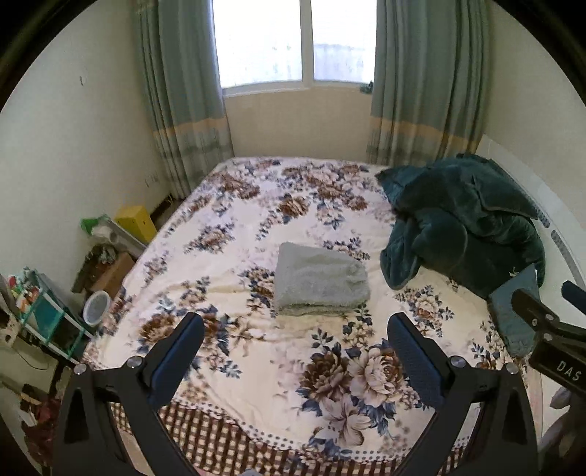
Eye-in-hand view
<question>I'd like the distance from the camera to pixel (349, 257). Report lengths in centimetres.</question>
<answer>89.2 centimetres.</answer>
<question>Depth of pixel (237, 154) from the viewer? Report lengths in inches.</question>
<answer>82.0 inches.</answer>
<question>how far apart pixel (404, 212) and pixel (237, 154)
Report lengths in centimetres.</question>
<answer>172.5 centimetres.</answer>
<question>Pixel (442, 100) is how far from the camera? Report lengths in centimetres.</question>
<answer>120.0 centimetres.</answer>
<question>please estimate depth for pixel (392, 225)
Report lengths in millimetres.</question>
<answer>1133 millimetres.</answer>
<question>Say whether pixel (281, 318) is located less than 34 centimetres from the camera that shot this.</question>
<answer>No.</answer>
